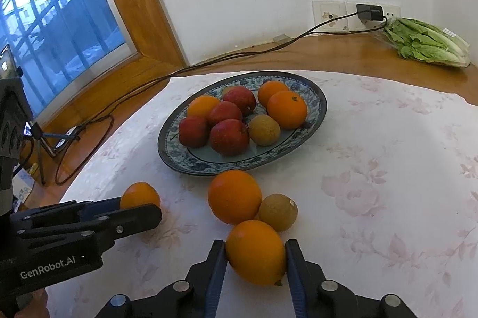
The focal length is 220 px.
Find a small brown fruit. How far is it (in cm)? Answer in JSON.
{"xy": [278, 212], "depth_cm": 12.6}
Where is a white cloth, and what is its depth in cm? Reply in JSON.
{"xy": [412, 183], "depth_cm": 13.2}
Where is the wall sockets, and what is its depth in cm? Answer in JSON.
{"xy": [329, 15], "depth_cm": 36.6}
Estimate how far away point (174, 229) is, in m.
0.16
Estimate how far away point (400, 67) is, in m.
0.26
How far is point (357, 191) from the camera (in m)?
0.14
